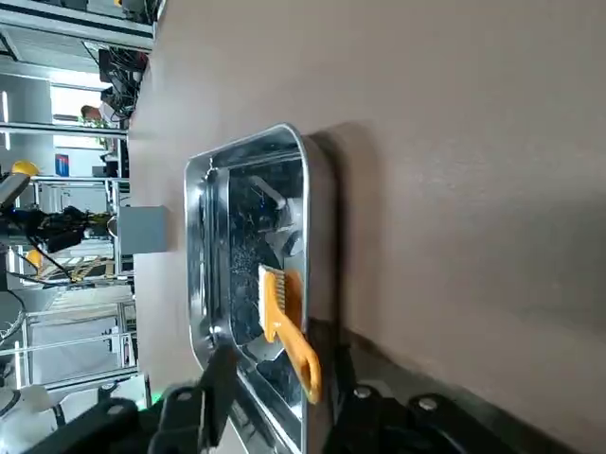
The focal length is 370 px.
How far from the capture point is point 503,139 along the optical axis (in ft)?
0.331

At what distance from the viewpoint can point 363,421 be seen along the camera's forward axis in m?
0.090

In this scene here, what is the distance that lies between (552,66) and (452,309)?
0.074 meters

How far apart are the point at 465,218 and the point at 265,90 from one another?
18.0cm

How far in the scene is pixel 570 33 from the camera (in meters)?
0.085

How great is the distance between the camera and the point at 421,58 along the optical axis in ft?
0.412

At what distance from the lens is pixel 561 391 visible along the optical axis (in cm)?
9.0

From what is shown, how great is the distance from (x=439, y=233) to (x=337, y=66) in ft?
0.317

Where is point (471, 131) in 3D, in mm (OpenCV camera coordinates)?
(50, -29, 110)

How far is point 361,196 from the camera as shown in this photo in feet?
0.524

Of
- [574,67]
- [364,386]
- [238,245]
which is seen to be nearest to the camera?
[574,67]

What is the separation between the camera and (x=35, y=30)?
2.102 ft

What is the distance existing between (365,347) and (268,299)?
83mm

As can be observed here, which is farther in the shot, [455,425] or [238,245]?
[238,245]

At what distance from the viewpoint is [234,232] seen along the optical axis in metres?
0.319

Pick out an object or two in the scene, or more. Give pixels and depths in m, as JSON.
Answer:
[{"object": "brush", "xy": [282, 316], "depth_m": 0.193}]

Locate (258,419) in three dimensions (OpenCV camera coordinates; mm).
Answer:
(-33, 140, 266)

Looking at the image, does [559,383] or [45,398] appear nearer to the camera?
[559,383]
